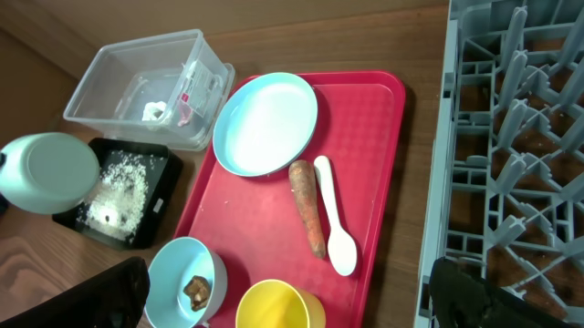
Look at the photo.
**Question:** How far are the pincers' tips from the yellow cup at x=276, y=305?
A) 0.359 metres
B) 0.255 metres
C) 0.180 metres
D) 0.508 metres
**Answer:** B) 0.255 metres

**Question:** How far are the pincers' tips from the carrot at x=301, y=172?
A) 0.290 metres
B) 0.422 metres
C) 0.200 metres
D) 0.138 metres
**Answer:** A) 0.290 metres

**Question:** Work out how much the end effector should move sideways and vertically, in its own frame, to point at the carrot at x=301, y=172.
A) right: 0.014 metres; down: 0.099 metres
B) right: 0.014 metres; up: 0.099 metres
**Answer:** A) right: 0.014 metres; down: 0.099 metres

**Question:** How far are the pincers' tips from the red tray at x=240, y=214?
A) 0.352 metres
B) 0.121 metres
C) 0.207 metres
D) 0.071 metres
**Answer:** A) 0.352 metres

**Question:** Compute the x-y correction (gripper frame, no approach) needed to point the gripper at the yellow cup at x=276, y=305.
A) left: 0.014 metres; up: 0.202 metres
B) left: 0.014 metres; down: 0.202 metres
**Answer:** B) left: 0.014 metres; down: 0.202 metres

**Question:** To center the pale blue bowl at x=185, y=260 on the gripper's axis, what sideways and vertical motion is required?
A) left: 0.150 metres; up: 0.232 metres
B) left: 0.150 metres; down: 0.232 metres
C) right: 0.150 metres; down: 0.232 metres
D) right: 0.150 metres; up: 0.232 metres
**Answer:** B) left: 0.150 metres; down: 0.232 metres

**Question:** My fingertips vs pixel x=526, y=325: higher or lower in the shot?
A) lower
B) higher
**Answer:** B) higher

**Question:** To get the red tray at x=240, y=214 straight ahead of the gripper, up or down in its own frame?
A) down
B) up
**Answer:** A) down

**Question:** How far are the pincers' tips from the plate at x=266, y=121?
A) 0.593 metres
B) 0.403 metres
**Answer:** B) 0.403 metres

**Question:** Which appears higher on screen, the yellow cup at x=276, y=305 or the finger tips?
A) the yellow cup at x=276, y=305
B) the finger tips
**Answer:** B) the finger tips

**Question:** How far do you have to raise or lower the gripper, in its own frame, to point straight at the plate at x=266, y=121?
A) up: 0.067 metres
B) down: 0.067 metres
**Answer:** B) down: 0.067 metres

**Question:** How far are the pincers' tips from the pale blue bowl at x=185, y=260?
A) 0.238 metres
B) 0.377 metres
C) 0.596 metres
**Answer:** B) 0.377 metres

